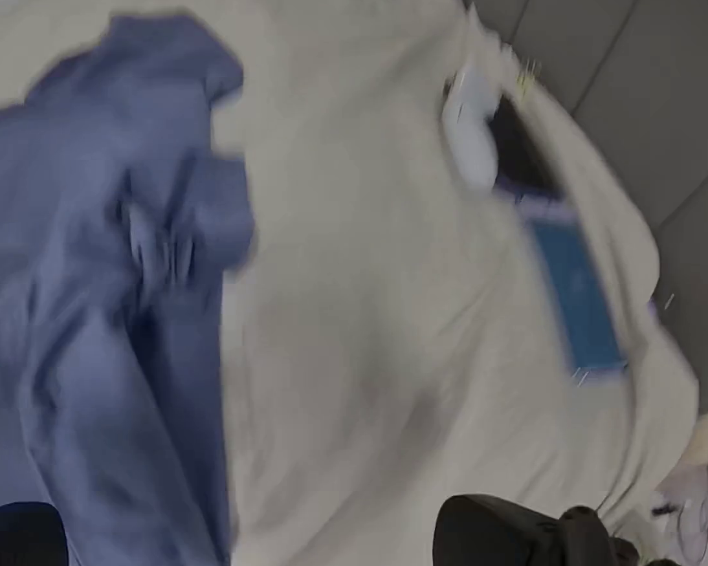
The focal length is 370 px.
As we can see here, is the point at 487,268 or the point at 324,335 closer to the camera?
the point at 324,335

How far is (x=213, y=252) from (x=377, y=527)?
180 mm

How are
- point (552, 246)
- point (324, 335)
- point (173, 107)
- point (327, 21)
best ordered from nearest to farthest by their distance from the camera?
point (324, 335), point (173, 107), point (552, 246), point (327, 21)

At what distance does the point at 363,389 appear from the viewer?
197 mm

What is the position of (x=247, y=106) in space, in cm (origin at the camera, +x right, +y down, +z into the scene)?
(-8.1, -15.0, 27.9)

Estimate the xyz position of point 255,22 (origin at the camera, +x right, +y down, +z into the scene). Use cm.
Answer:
(-9.6, -32.1, 36.9)

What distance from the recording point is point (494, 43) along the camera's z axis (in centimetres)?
44.7

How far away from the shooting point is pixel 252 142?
26.0 centimetres

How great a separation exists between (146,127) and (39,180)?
0.298ft

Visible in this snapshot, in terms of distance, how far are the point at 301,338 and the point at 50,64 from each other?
416mm

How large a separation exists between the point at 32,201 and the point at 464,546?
0.306m

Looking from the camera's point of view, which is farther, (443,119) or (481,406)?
(443,119)

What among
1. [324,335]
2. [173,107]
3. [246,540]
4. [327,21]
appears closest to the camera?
[246,540]

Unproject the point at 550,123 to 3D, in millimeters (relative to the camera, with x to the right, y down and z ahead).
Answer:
(228, -178, 363)

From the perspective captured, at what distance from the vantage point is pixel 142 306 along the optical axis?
176 mm

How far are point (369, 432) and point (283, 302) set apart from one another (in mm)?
87

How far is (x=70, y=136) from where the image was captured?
0.215 metres

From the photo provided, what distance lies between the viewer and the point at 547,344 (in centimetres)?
25.0

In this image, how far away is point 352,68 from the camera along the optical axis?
0.343 meters

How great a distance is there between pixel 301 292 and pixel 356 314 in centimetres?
3.5

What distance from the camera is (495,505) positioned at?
3.54 inches

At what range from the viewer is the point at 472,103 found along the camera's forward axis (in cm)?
30.7

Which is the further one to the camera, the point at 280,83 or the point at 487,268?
the point at 280,83
